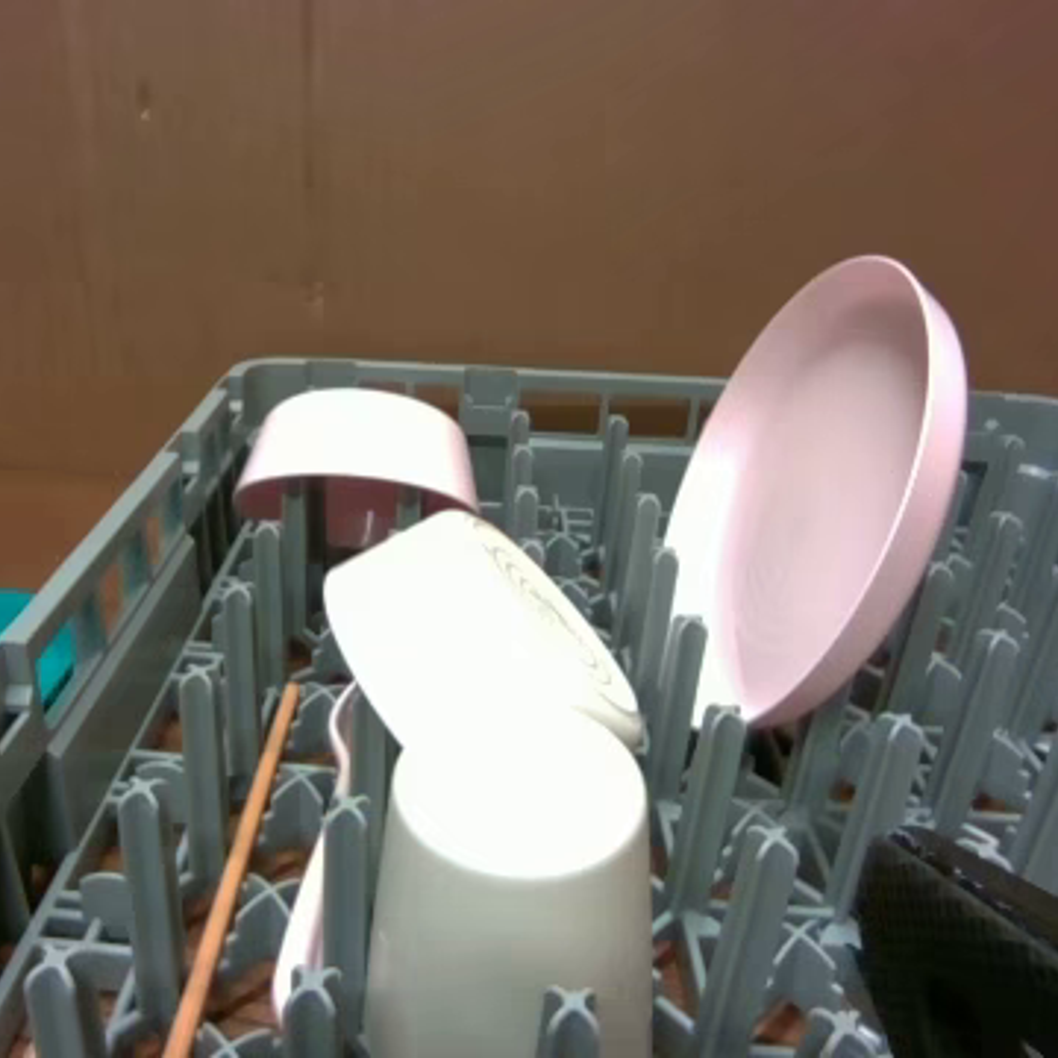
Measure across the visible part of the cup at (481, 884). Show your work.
True span ≈ 6.0 cm
Endpoints: (377, 884), (648, 884)
Apparent span = 648 − 377 = 271 px
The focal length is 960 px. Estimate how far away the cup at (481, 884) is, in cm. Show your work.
Depth = focal length × true span ÷ apparent span = 960 × 6.0 ÷ 271 = 21.3 cm
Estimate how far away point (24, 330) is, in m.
0.630
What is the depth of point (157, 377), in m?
0.630
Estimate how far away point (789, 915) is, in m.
0.304
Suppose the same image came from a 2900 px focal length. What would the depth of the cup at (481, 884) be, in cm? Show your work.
Depth = focal length × true span ÷ apparent span = 2900 × 6.0 ÷ 271 = 64.2 cm
